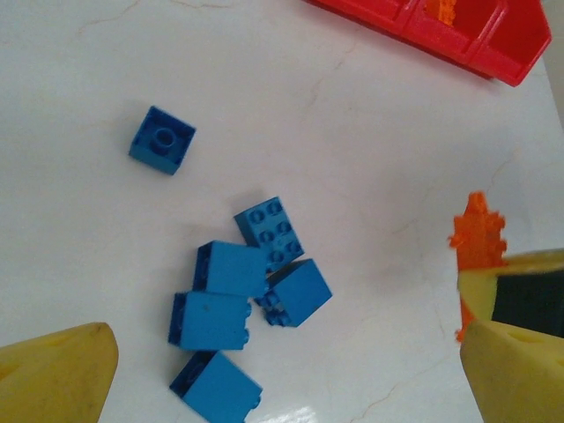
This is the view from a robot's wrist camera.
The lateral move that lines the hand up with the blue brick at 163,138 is eight centimetres to the left.
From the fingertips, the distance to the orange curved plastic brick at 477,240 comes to nineteen centimetres.
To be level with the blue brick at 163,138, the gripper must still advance sixteen centimetres.
